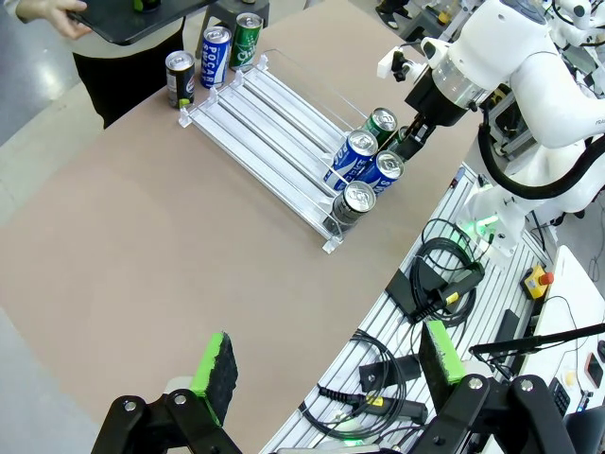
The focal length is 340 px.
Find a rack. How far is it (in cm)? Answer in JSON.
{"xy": [285, 134], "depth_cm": 65.8}
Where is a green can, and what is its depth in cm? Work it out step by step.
Pixel: (381, 123)
Edge pixels: (370, 116), (391, 135)
Apparent size = √((391 − 370)² + (135 − 116)²) = 28 px
Actual size ≈ 4.9 cm
Depth = focal length × actual size ÷ apparent size = 340 × 4.9 ÷ 28 = 59.5 cm
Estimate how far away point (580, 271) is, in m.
0.917
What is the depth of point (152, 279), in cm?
51.1
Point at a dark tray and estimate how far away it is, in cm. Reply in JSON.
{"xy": [112, 19], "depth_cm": 44.2}
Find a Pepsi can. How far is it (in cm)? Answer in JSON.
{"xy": [217, 37], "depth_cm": 54.2}
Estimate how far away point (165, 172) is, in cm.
57.2
